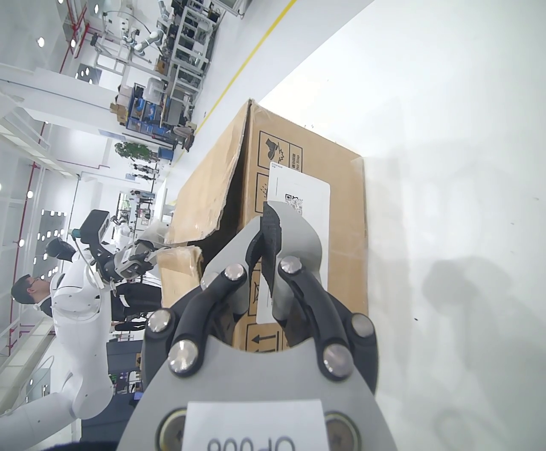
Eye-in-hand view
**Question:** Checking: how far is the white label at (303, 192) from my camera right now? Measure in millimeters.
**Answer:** 188 mm

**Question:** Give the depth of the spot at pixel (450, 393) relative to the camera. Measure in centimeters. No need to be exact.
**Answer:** 15 cm

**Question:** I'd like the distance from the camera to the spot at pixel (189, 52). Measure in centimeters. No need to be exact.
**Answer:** 402 cm

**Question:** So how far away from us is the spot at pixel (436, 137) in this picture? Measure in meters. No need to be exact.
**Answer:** 0.18 m

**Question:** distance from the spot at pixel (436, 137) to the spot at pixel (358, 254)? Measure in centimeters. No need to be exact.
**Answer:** 14 cm

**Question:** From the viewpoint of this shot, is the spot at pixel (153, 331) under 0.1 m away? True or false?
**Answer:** true

